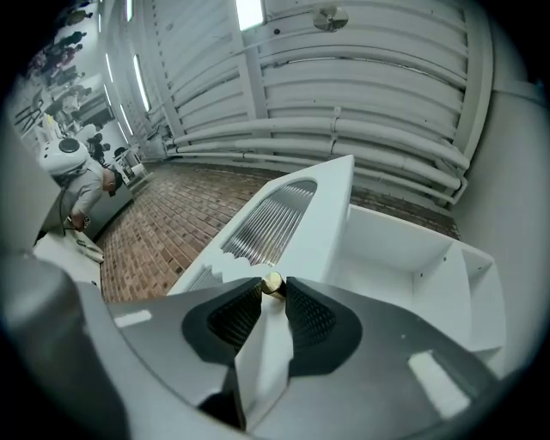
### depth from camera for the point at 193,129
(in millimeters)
1852mm

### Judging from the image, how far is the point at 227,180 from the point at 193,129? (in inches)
66.3in

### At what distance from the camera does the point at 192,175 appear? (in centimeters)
147.0cm

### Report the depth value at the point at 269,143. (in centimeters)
101.0cm

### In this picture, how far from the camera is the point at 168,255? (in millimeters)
673mm

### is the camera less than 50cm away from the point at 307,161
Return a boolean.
false

